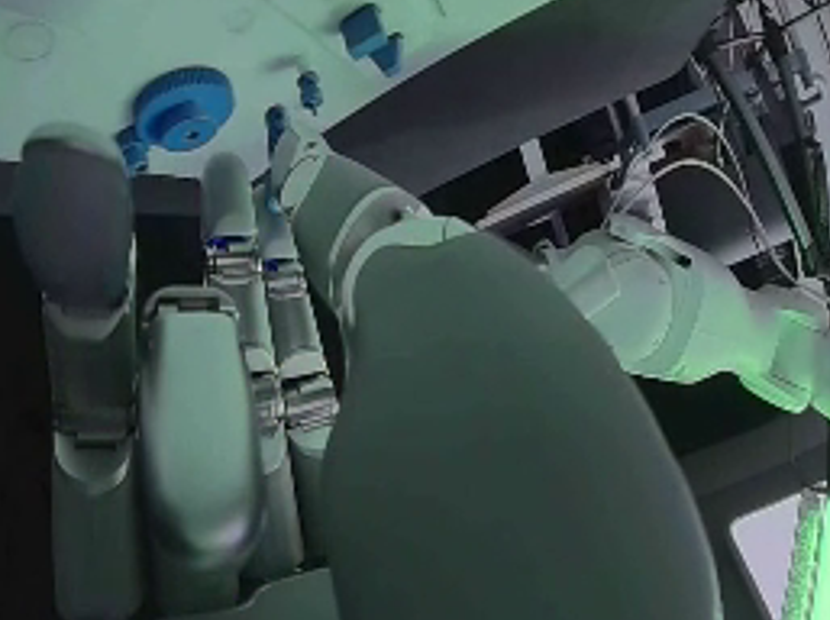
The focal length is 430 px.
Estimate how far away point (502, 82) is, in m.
0.40
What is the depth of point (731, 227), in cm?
112.5
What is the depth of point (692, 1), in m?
0.33
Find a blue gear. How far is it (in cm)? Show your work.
Pixel: (179, 114)
Endpoints: (184, 69), (184, 150)
Apparent size = 150 − 69 = 81 px
Physical size ≈ 4.1 cm
Distance from the camera = focal length × physical size ÷ apparent size = 430 × 4.1 ÷ 81 = 21.8 cm
